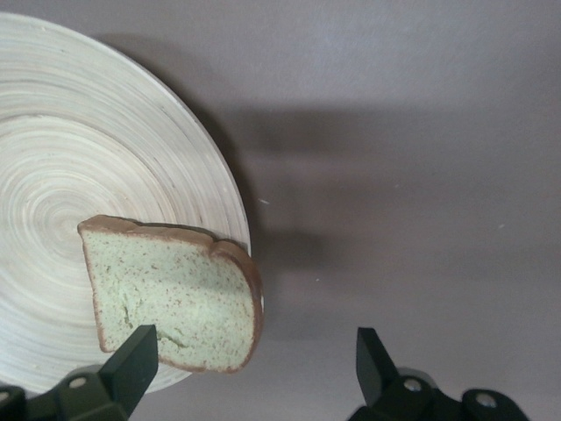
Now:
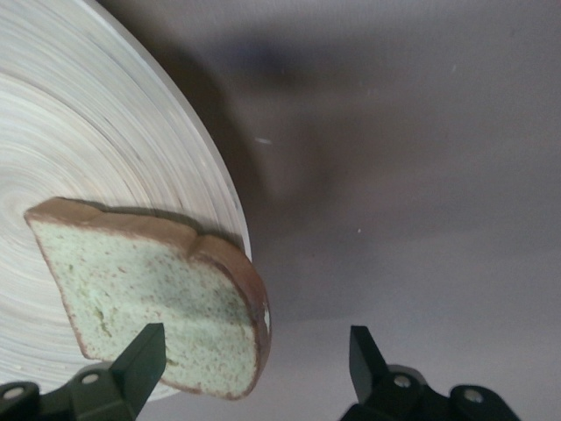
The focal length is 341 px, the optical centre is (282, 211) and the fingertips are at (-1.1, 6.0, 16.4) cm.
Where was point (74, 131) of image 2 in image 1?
[127, 166]
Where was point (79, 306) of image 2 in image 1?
[108, 302]
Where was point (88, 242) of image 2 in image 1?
[130, 246]
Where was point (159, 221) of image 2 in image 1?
[186, 231]
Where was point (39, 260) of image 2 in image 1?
[72, 267]
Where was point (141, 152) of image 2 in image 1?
[177, 182]
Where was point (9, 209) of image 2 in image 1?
[57, 224]
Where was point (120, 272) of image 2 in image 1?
[152, 269]
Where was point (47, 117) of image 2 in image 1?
[109, 156]
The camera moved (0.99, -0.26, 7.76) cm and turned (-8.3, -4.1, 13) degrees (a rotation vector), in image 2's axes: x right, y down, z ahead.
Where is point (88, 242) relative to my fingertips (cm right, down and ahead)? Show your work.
In image 1: (130, 246)
Lens distortion: small
Corrected for the turn = (130, 246) rotated by (8.3, 4.1, -13) degrees = (165, 226)
Shift in x = 165 - 88 = 77 px
Pixels from centre = 165 - 282 = -117 px
Depth = (focal length × move right - pixels from centre × move ahead) / shift = (341 × 0.99 - (-117) × 7.76) / 77 = (337.59 - (-907.92)) / 77 = 1245.51 / 77 = 16.2 cm
Right of the camera = (x - centre x) × depth / focal length = (88 - 282) × 16.2 / 341 = -9.2 cm
Down from the camera = (y - centre y) × depth / focal length = (242 - 211) × 16.2 / 341 = 1.5 cm
Offset = (right, down, depth) - fingertips = (-9.2, 1.5, 16.2) - (-1.1, 6.0, 16.4) = (-8.1, -4.5, -0.2) cm
Between the fingers? no
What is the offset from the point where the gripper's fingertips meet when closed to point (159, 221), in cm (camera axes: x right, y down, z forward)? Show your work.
In image 1: (186, 231)
Lens distortion: small
Corrected for the turn = (186, 231) rotated by (8.3, 4.1, -13) degrees = (213, 200)
Shift in x = 213 - 159 = 54 px
Pixels from centre = 213 - 282 = -69 px
Depth = (focal length × move right - pixels from centre × move ahead) / shift = (341 × 0.99 - (-69) × 7.76) / 54 = (337.59 - (-535.44)) / 54 = 873.03 / 54 = 16.2 cm
Right of the camera = (x - centre x) × depth / focal length = (159 - 282) × 16.2 / 341 = -5.8 cm
Down from the camera = (y - centre y) × depth / focal length = (221 - 211) × 16.2 / 341 = 0.5 cm
Offset = (right, down, depth) - fingertips = (-5.8, 0.5, 16.2) - (-1.1, 6.0, 16.4) = (-4.7, -5.5, -0.2) cm
Between the fingers? no
